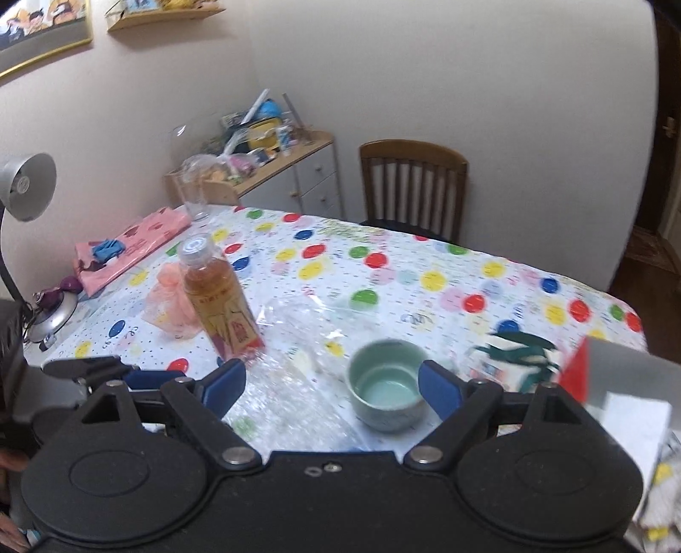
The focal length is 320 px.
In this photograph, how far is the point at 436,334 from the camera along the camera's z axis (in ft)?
1.378

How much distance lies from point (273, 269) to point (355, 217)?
0.937 meters

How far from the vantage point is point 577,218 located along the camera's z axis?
926 mm

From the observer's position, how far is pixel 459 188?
1013 millimetres

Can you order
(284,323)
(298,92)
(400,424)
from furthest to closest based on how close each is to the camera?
(298,92) > (284,323) > (400,424)

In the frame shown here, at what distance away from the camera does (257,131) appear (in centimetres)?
102.3

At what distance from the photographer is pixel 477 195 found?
1.101 meters

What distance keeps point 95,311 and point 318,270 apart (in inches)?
20.13

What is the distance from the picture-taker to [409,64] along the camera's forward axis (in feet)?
2.954

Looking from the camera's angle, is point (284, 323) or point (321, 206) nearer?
point (284, 323)

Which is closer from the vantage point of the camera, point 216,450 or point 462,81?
point 216,450

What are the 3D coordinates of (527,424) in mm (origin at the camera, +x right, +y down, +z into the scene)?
(48, 33, 63)

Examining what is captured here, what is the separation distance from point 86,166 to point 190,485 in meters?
1.035

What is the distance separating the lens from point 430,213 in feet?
3.866

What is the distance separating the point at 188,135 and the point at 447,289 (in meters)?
0.945

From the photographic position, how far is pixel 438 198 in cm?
114.6

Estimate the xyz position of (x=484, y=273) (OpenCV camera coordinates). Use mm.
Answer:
(259, -29, 503)
